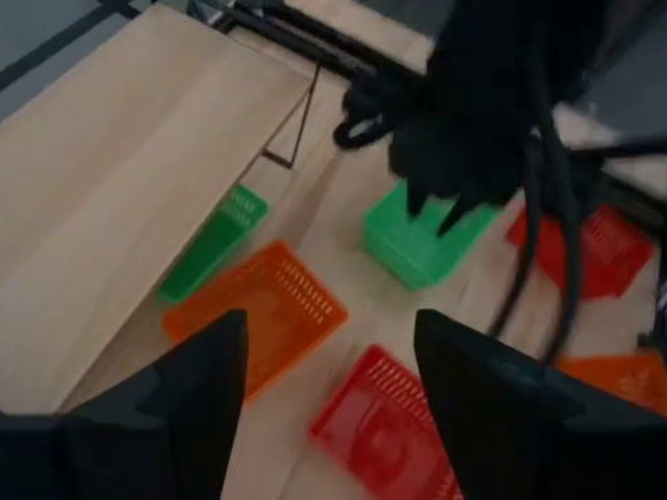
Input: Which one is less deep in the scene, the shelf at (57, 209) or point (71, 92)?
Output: The shelf at (57, 209), by the look of it.
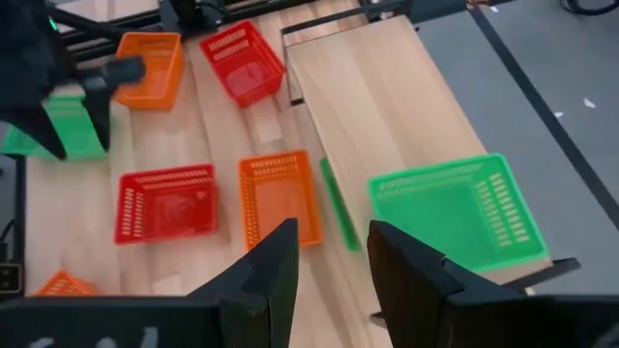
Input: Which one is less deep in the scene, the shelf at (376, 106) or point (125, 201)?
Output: The shelf at (376, 106), by the look of it.
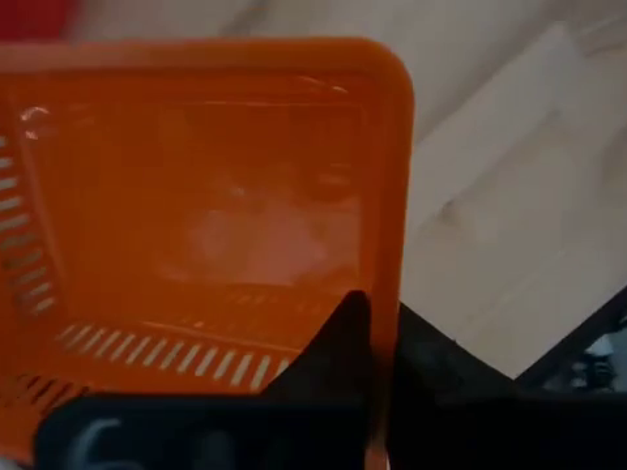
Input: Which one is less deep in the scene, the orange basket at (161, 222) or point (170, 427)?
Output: Point (170, 427), by the look of it.
